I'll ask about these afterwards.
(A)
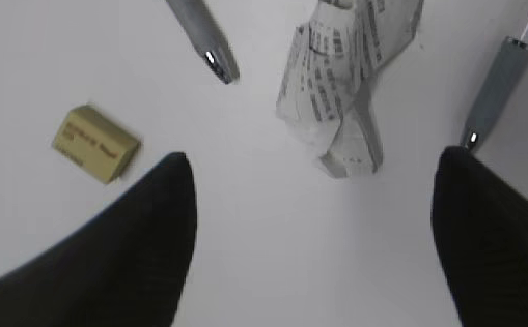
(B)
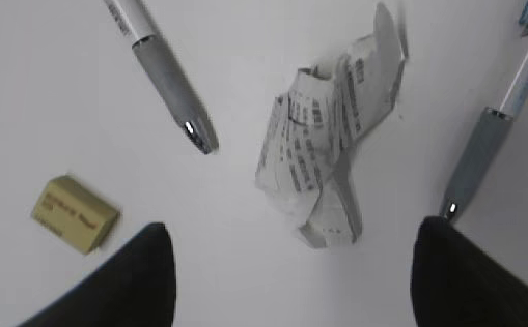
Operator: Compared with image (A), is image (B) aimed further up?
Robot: Yes
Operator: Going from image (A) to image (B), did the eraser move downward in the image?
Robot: Yes
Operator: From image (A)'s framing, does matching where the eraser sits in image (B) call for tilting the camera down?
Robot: No
